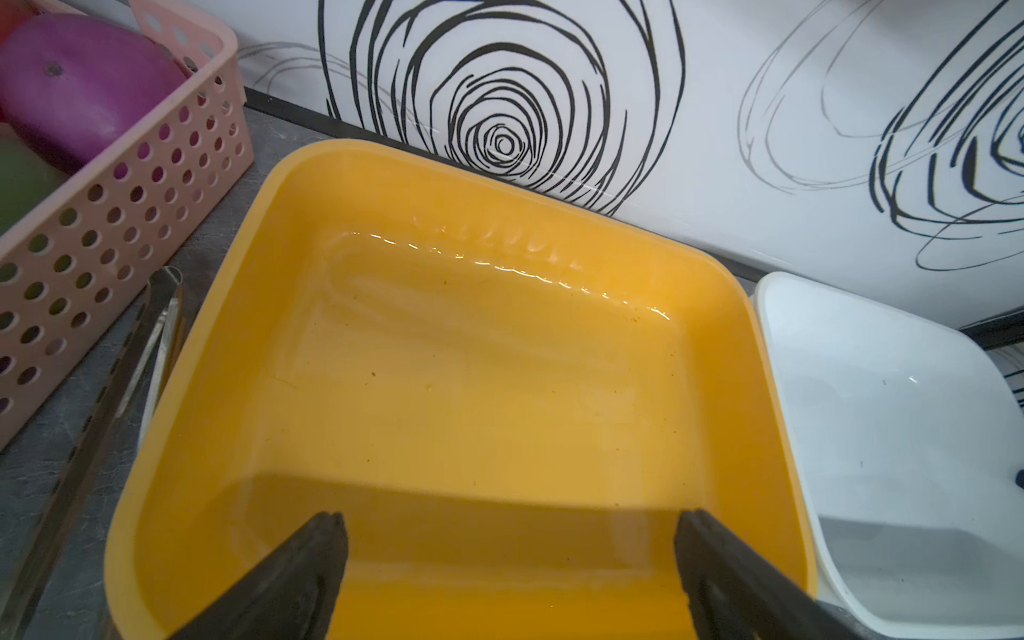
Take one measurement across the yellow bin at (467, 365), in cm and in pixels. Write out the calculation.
Physical span: about 33.8 cm
Edge pixels: (166, 390), (774, 388)
Apparent span = sqrt((774 - 166)^2 + (390 - 388)^2) = 608 px
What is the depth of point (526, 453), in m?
0.25
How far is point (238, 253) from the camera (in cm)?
16.9
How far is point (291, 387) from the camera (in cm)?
22.0
